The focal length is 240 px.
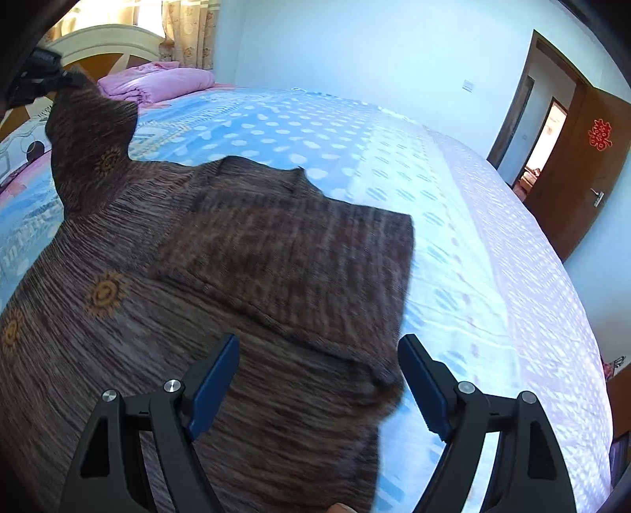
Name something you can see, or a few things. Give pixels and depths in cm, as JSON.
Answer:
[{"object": "blue dotted bed cover", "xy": [315, 122], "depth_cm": 54.2}, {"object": "brown knitted sweater", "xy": [244, 252], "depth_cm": 19.6}]

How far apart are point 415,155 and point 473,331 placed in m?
0.474

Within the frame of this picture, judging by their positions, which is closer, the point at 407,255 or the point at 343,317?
the point at 343,317

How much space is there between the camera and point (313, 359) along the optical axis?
0.498 feet

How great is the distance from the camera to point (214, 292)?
169 millimetres

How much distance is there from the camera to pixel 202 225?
21.2 cm

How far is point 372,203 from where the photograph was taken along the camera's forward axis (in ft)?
0.994

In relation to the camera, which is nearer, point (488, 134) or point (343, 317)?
point (343, 317)

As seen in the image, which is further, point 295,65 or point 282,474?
point 295,65

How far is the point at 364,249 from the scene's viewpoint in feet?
0.722

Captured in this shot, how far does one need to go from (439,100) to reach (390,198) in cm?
194.9

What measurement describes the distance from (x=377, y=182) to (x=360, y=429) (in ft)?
1.068

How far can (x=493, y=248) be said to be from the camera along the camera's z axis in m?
0.308

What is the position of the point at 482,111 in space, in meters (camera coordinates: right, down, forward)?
(1.395, -1.353, 1.362)

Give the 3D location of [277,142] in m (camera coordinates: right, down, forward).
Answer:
(-0.077, -0.243, 0.407)

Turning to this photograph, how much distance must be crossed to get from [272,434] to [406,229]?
0.222 meters

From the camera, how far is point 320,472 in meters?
0.101

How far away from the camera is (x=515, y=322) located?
21.1 cm
